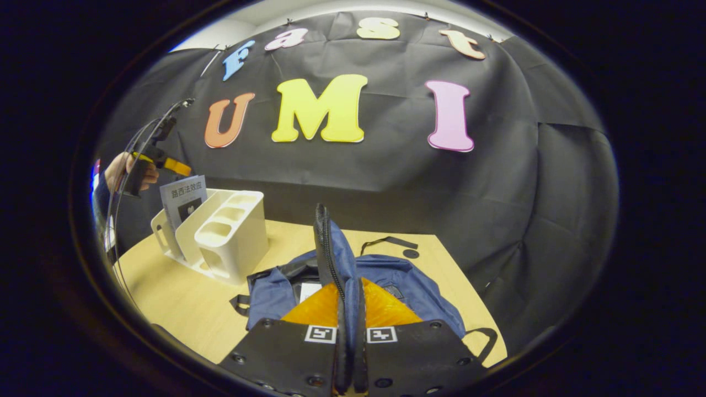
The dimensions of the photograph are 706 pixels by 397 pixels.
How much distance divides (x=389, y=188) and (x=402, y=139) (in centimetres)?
19.3

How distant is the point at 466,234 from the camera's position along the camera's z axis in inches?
24.12

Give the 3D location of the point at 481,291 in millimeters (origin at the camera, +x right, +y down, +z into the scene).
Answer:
(693, 457, 675)

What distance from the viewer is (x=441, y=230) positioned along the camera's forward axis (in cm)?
64.6

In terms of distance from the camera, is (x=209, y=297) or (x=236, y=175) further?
(x=236, y=175)

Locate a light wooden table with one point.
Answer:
(176, 301)

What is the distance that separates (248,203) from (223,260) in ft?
0.700

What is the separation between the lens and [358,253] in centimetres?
55.3

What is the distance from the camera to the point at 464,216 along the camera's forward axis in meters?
0.592

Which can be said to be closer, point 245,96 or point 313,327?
point 313,327

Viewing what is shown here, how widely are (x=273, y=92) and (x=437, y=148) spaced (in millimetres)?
693

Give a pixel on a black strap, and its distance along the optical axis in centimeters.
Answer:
(402, 242), 61.7 centimeters

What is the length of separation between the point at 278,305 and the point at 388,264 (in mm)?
263

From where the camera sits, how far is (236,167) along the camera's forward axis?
26.41 inches

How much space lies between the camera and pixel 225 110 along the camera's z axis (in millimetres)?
564

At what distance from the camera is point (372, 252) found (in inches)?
21.96

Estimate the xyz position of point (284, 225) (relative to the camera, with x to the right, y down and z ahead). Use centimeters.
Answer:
(-26.2, 4.5, 69.6)

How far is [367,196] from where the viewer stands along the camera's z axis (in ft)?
2.055

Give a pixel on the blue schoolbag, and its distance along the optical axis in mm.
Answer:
(410,286), 346 mm

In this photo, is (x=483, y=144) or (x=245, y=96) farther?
(x=245, y=96)
